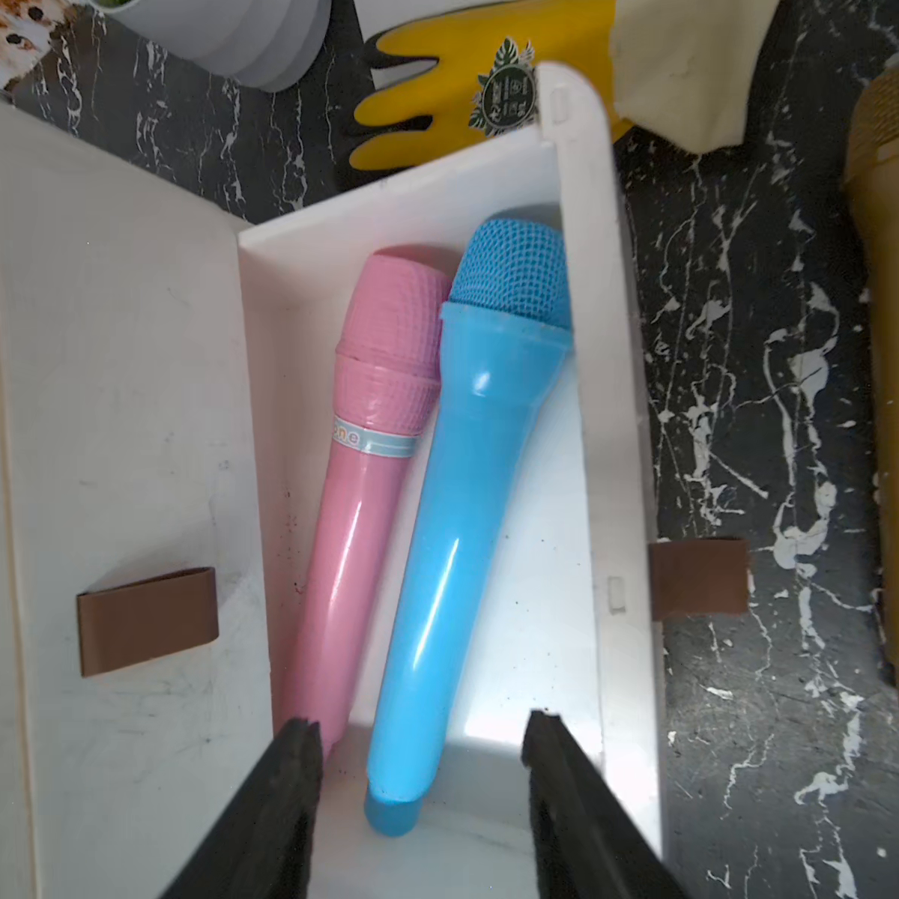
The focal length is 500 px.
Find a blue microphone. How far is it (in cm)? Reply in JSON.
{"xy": [474, 498], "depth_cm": 18.7}
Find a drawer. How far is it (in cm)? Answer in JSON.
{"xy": [596, 467], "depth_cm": 13.6}
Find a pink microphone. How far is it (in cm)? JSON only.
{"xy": [371, 467], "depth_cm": 20.6}
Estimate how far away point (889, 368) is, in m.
0.19
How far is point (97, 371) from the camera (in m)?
0.14
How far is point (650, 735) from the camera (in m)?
0.13
